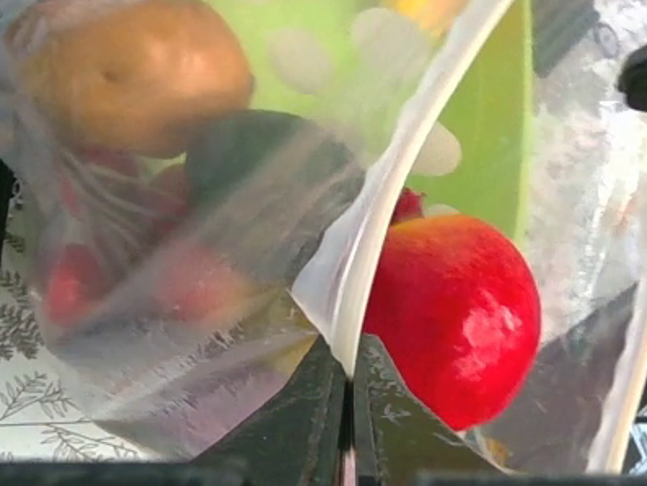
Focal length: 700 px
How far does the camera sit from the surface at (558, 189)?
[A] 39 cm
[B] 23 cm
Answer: [B] 23 cm
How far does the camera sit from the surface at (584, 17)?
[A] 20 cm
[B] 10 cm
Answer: [A] 20 cm
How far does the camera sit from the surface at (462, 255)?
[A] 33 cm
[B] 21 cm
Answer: [B] 21 cm
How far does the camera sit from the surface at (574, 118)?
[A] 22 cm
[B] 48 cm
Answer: [A] 22 cm
